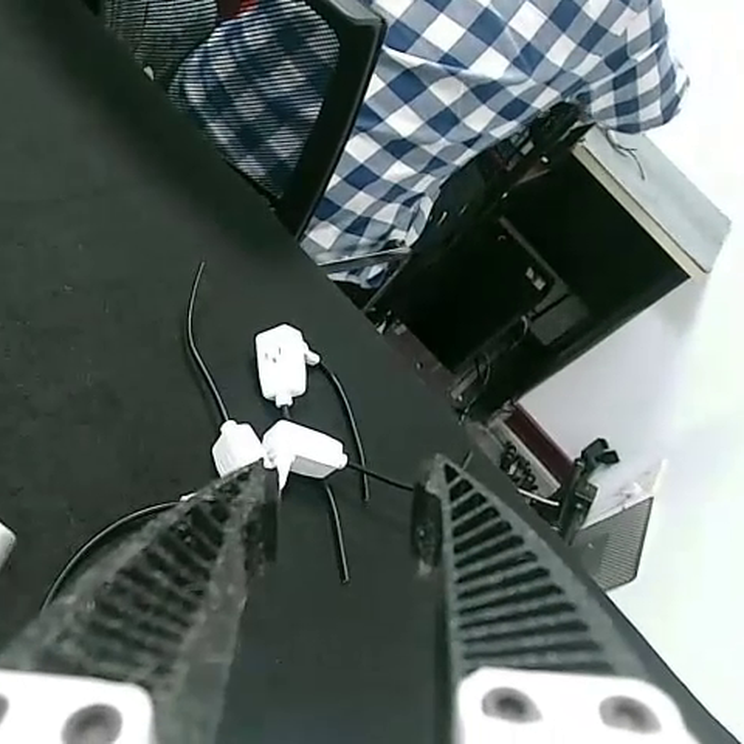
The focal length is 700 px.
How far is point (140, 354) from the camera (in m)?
0.45
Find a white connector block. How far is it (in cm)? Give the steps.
Location: (285, 355)
Endpoints: (280, 326), (294, 398)
Apparent span = sqrt((294 - 280)^2 + (398 - 326)^2) = 73 px
Real span: about 5.3 cm
Distance = focal length * real span / apparent span = 700 * 5.3 / 73 = 50.8 cm
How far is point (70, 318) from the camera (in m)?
0.43
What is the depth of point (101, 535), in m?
0.36
